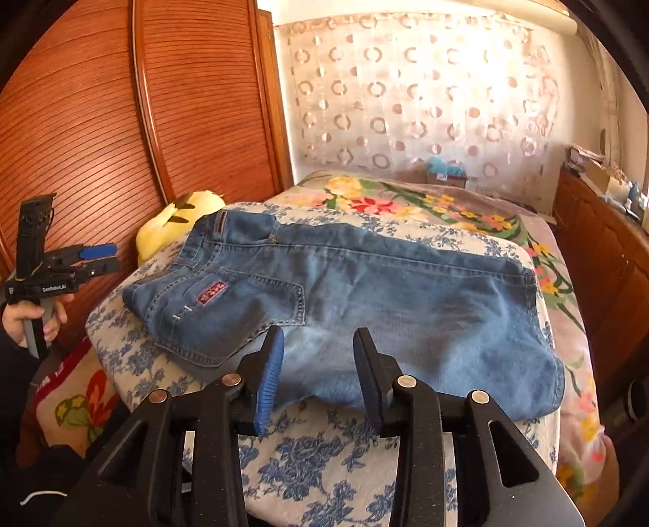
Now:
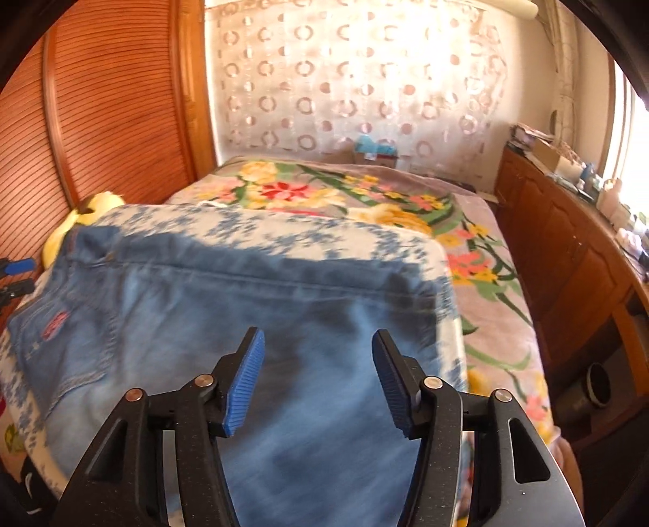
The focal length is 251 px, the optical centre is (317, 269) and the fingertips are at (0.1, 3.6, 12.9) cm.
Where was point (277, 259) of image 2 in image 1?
[436, 250]
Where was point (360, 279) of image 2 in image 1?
[489, 264]
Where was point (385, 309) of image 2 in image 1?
[506, 285]
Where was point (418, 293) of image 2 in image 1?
[524, 274]
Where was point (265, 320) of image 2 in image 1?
[436, 288]
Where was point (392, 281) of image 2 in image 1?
[506, 266]
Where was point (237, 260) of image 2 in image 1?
[408, 247]
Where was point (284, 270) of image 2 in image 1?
[442, 257]
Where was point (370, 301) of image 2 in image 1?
[496, 278]
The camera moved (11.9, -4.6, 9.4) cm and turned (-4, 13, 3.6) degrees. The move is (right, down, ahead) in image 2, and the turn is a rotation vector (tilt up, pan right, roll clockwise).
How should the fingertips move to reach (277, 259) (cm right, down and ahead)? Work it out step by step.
In image 1: (436, 250)
Lens distortion: too large to triangulate
Depth by eye ≈ 23.5 cm
Right of the camera = (x - centre x) · depth / focal length = (277 - 317) · 23.5 / 251 = -3.7 cm
Down from the camera = (y - centre y) · depth / focal length = (259 - 269) · 23.5 / 251 = -0.9 cm
From the fingertips = (right, down, depth) - fingertips = (-3.7, -0.9, 23.5) - (0.1, 3.6, 12.9) = (-3.8, -4.5, 10.6) cm
Would closing now pinch that exact spot? no
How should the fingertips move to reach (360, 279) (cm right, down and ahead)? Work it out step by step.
In image 1: (489, 264)
Lens distortion: too large to triangulate
Depth by eye ≈ 21.8 cm
Right of the camera = (x - centre x) · depth / focal length = (360 - 317) · 21.8 / 251 = 3.7 cm
Down from the camera = (y - centre y) · depth / focal length = (279 - 269) · 21.8 / 251 = 0.9 cm
From the fingertips = (right, down, depth) - fingertips = (3.7, 0.9, 21.8) - (0.1, 3.6, 12.9) = (3.6, -2.7, 8.9) cm
Would closing now pinch that exact spot? no
